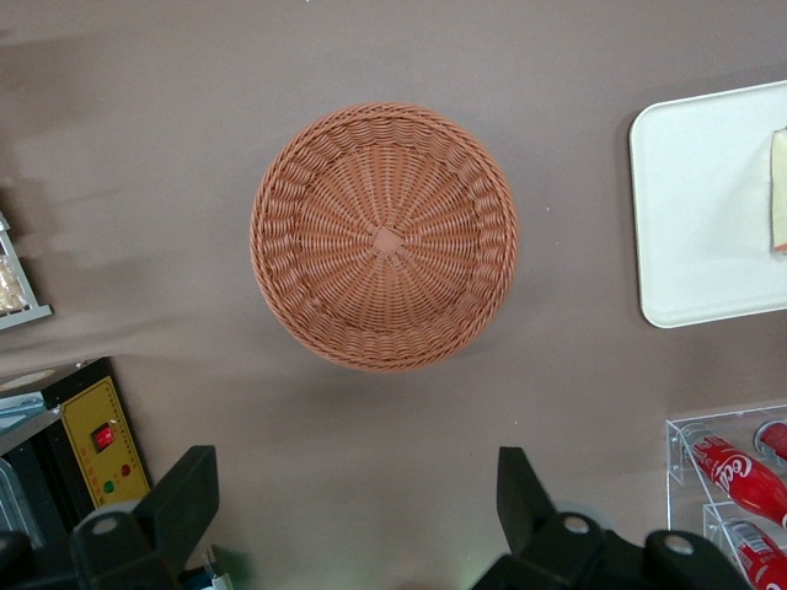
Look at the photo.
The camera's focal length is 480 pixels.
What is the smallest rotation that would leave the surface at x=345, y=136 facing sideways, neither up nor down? 30°.
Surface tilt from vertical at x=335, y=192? 88°.
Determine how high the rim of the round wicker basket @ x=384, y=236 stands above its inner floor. 4.5 centimeters.
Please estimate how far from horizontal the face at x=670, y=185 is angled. 1°.
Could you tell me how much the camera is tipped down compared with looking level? 79°.
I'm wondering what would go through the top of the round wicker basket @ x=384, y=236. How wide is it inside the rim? 27.3 centimeters.
